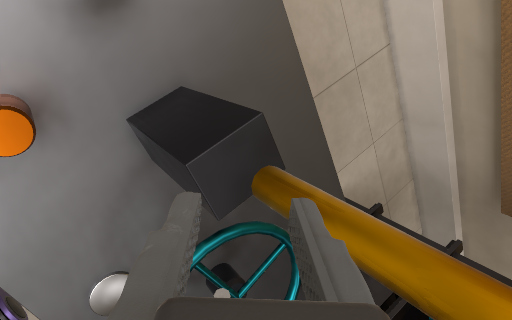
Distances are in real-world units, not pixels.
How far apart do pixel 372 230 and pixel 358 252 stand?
0.66 inches

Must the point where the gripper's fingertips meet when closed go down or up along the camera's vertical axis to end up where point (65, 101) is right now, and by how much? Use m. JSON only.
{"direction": "up", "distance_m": 0.102}

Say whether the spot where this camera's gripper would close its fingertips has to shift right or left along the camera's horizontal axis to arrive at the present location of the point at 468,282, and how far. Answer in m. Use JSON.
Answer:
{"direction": "right", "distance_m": 0.113}

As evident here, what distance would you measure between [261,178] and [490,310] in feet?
0.642

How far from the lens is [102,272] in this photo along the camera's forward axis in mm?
578

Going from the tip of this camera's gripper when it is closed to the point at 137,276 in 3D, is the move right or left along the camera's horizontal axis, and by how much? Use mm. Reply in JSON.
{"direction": "left", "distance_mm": 28}

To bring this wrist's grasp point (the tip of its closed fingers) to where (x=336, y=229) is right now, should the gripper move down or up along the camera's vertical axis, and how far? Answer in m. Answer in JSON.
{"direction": "down", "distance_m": 0.024}

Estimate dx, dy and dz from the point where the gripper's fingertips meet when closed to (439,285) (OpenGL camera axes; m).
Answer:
(0.102, -0.042, -0.022)

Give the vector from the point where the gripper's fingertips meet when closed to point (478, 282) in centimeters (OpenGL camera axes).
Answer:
(11.8, -3.8, -1.5)

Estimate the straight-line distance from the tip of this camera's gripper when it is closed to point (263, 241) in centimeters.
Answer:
60.6

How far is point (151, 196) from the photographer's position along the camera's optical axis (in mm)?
587

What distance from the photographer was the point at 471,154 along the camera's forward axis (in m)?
2.147

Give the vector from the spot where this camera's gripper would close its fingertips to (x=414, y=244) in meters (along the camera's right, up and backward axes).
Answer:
(0.099, -0.026, -0.047)

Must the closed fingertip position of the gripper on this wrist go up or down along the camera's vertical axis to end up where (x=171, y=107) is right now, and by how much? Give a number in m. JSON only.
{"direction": "up", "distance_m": 0.096}

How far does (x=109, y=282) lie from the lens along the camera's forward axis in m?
0.580

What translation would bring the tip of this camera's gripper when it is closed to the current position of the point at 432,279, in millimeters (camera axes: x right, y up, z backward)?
(100, -40, -26)

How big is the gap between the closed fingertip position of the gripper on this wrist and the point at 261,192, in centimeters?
15.4

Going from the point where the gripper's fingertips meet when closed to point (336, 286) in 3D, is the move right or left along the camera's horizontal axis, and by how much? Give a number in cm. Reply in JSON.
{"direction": "right", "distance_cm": 2.8}

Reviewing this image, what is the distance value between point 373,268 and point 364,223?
0.098ft

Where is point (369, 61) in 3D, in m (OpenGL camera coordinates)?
(0.615, 0.534, -1.945)
